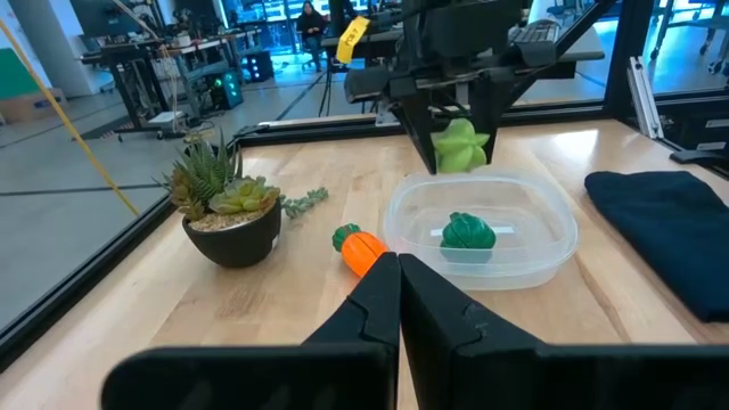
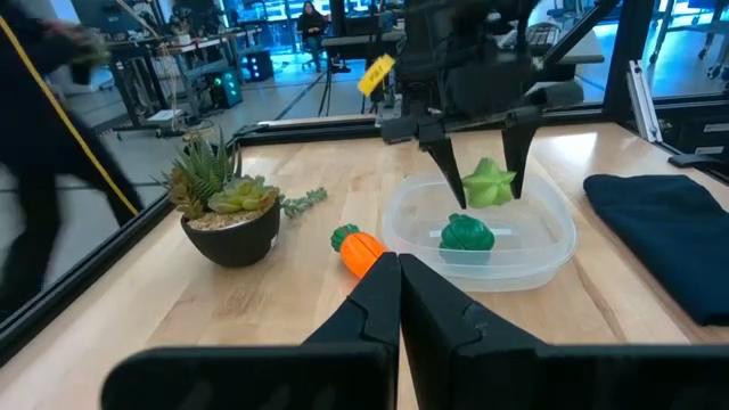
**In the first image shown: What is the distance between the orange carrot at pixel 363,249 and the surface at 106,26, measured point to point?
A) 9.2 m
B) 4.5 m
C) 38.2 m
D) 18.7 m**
B

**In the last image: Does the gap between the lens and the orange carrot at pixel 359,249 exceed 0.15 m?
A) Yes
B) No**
A

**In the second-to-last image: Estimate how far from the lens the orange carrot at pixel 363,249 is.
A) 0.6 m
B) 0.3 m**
B

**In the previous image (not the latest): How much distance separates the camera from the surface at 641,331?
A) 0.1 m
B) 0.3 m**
B

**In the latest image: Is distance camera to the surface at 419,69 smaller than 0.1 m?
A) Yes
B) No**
B

